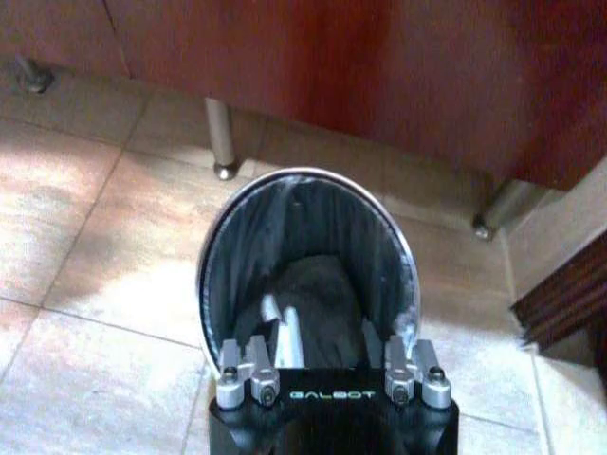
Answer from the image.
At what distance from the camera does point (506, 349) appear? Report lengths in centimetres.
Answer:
About 58 centimetres
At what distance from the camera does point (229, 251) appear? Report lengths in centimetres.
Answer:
About 36 centimetres
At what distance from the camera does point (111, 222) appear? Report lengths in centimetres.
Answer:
About 62 centimetres
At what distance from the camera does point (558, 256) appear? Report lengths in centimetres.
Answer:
About 53 centimetres
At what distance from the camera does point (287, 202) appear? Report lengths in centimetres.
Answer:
About 38 centimetres
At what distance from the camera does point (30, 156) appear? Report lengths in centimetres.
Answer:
About 66 centimetres
